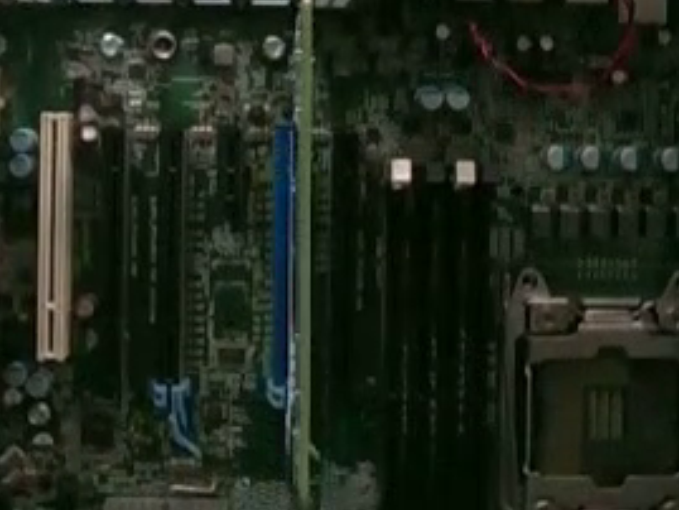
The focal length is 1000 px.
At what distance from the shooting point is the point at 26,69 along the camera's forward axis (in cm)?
34.5

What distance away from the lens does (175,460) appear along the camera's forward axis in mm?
362

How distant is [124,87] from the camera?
0.349m

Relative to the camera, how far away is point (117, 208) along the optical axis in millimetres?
345

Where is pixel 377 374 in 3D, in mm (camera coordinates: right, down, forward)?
(13, 42, 365)

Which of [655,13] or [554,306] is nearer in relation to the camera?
[655,13]

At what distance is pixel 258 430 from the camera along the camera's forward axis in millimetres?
365

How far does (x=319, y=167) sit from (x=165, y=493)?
0.129 m

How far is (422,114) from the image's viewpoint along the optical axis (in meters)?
0.359

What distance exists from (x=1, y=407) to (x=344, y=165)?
0.485 feet

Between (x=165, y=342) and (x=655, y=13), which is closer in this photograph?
(x=655, y=13)

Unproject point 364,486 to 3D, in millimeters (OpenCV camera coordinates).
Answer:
(8, 82, 369)

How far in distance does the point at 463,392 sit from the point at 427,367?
0.015m

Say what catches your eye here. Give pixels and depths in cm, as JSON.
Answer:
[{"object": "long blue slot strip", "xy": [278, 258], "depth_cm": 35.3}, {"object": "socket", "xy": [607, 410], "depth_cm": 37.3}]

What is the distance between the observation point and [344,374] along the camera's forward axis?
1.196 feet

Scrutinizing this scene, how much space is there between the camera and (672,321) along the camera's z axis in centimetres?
37.2

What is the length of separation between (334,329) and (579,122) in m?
0.116
